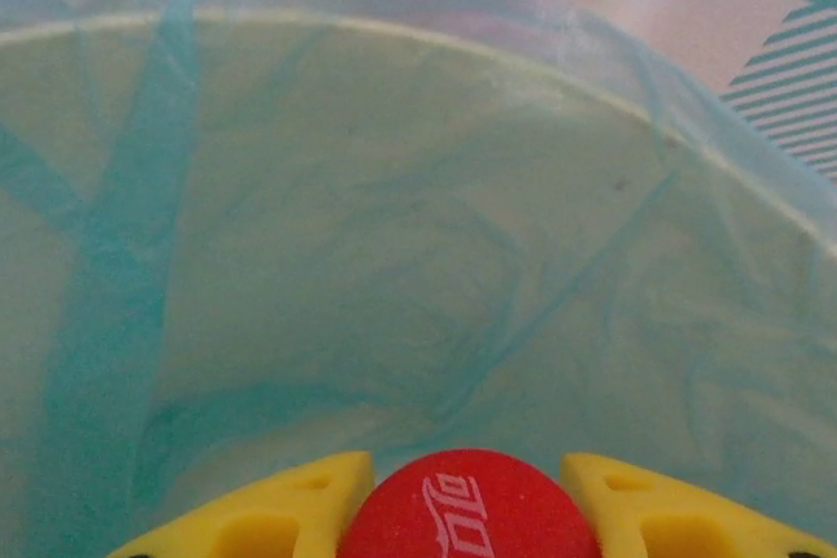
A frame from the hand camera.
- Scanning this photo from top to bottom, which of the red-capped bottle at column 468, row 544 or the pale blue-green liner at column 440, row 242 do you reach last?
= the red-capped bottle
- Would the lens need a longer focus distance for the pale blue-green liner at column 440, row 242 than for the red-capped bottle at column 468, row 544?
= yes
